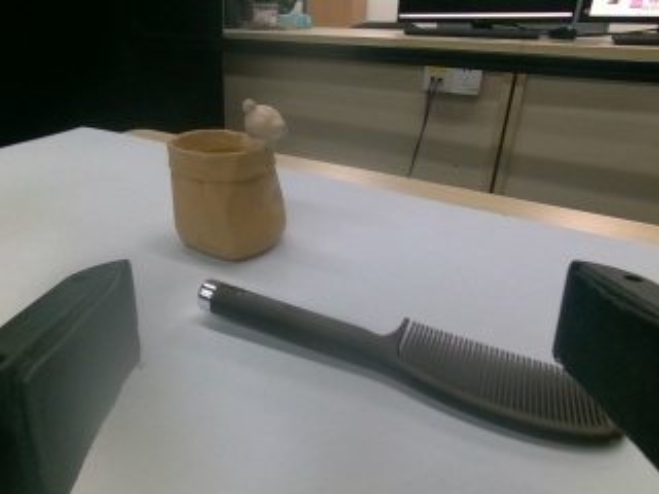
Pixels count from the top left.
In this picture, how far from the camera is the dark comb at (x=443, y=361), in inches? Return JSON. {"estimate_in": 9}
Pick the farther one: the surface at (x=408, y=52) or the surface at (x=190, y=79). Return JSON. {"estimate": "surface at (x=190, y=79)"}
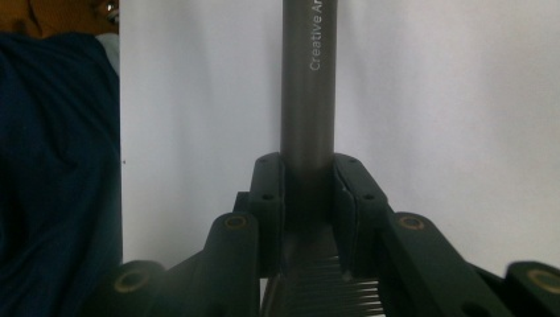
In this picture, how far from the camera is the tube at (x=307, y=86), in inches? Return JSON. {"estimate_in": 3}
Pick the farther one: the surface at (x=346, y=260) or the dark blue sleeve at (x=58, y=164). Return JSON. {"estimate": "dark blue sleeve at (x=58, y=164)"}
